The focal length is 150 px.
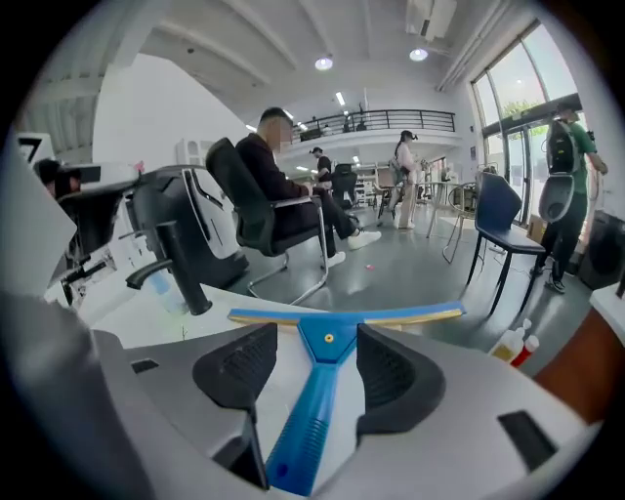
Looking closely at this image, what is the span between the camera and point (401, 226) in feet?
7.70

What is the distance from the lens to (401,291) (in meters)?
1.02

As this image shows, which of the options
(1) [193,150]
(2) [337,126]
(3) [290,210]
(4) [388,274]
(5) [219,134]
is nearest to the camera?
(3) [290,210]

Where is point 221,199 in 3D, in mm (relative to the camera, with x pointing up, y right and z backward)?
(465, -848, -1157)

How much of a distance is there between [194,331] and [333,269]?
1.29 metres

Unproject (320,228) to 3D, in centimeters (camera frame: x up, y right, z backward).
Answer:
(16.1, 3.5, -100.8)

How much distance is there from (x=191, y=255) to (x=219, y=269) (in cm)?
28.4

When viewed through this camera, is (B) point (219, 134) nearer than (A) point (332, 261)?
No

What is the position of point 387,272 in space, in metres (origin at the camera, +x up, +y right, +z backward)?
(-0.195, 0.647, -1.259)

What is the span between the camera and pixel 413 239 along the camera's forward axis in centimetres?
186.2

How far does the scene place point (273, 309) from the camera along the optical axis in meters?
0.25

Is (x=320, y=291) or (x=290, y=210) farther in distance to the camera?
(x=320, y=291)

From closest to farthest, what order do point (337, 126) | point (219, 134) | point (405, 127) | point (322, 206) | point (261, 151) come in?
1. point (261, 151)
2. point (322, 206)
3. point (219, 134)
4. point (405, 127)
5. point (337, 126)

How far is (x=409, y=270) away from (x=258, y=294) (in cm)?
134.8

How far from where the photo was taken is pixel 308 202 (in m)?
0.92

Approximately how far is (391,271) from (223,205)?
165.1 centimetres

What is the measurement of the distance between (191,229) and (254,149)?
77.2 cm

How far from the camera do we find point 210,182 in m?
1.02

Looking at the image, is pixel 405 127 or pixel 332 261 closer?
pixel 332 261

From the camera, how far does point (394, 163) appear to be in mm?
2016

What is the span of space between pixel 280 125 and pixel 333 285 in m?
1.21

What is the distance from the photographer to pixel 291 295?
108.3 cm

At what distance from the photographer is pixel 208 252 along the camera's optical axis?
3.460ft
